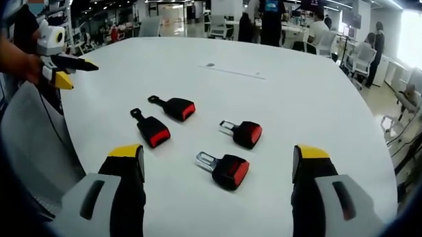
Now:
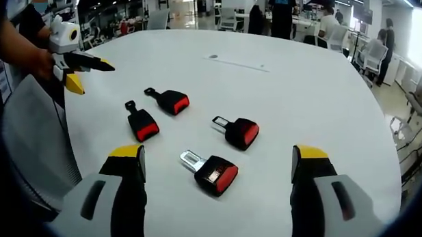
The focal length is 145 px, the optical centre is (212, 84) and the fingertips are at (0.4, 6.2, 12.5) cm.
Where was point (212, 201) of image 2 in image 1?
[228, 195]
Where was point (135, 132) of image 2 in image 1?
[147, 139]
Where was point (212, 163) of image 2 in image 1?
[227, 161]
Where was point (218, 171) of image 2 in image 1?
[234, 167]
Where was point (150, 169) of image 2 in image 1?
[165, 171]
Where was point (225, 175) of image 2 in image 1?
[240, 170]
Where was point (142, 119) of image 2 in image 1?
[153, 126]
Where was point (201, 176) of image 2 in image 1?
[219, 173]
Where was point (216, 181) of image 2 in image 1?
[233, 175]
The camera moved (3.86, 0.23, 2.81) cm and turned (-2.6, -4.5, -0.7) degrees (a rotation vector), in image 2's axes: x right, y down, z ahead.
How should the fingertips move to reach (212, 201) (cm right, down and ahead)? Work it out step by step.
In image 1: (228, 195)
Lens distortion: too large to triangulate
Estimated depth: about 15.0 cm
Right of the camera: about -0.1 cm
Down from the camera: about 16.2 cm
From the fingertips = (right, down, depth) - fingertips = (-0.1, 16.2, 15.0) - (0.4, 6.2, 12.5) = (-0.5, 10.0, 2.5) cm
Would closing now pinch that exact spot? no
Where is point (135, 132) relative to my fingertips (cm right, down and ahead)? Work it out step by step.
In image 1: (147, 139)
Lens distortion: too large to triangulate
Estimated depth: about 23.7 cm
Right of the camera: about -14.8 cm
Down from the camera: about 9.3 cm
From the fingertips = (right, down, depth) - fingertips = (-14.8, 9.3, 23.7) - (0.4, 6.2, 12.5) = (-15.2, 3.1, 11.2) cm
Would closing now pinch that exact spot? no
